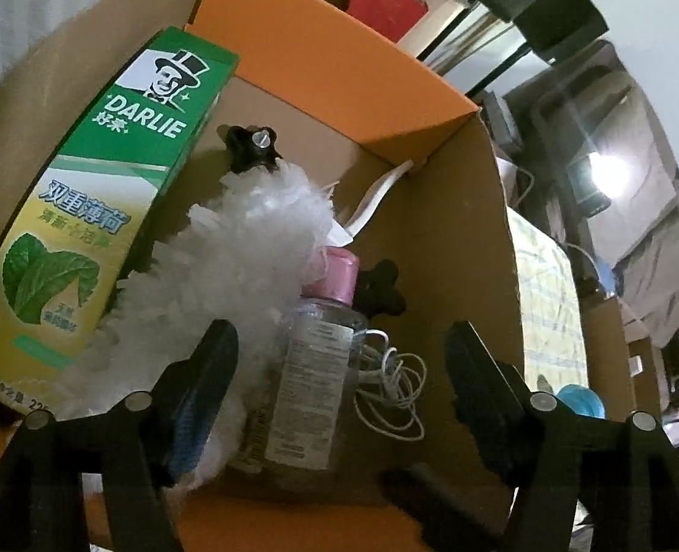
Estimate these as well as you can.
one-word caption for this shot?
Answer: Clutter
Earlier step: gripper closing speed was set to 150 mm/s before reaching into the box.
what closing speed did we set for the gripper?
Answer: 150 mm/s
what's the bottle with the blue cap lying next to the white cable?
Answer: the cap is pink, not blue
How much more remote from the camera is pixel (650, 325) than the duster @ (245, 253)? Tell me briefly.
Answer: 132.6 cm.
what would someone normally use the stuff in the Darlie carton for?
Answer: brushing teeth
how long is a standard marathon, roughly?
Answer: about 42 km
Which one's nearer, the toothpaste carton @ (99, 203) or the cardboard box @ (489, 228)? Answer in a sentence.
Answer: The nearer one is the toothpaste carton.
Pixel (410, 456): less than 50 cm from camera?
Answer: yes
